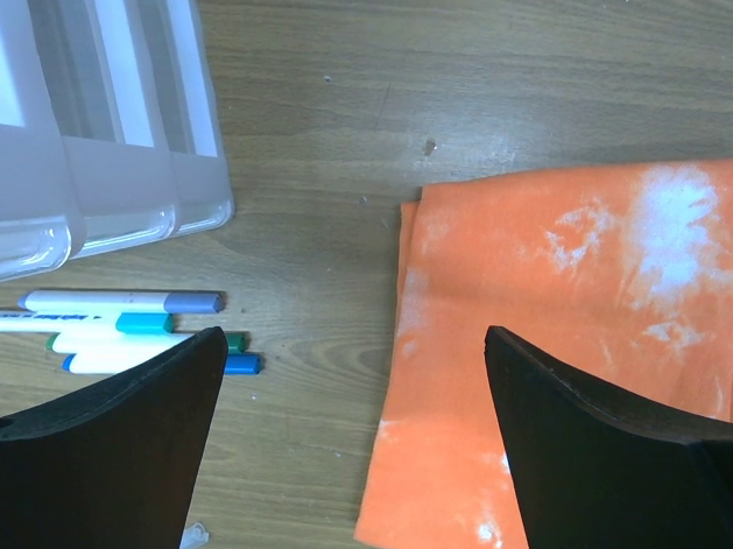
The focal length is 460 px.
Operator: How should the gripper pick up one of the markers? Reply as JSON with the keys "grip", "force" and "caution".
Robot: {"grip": "close the fingers across the barrel near its middle", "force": "light to moderate", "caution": "avoid pulling off the cap or rolling the markers beside it"}
Operator: Is distance camera to the point at (423, 129) smaller than 10 centimetres?
Robot: No.
Operator: Say the depth of the point at (431, 229). Use cm.
Robot: 22.3 centimetres.
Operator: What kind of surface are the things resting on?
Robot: They are resting on a brownish wood-grain surface.
Operator: Work out whether the point at (367, 507) or the orange cloth at (578, 346) is the more distant one.
Robot: The point at (367, 507).
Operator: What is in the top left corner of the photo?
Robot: It is a clear, whitish plastic container with ridged sides.
Operator: Compute the depth of the point at (356, 29) in camera coordinates. Use cm.
Robot: 24.3 centimetres.
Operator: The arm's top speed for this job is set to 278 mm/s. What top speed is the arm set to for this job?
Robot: 278 mm/s
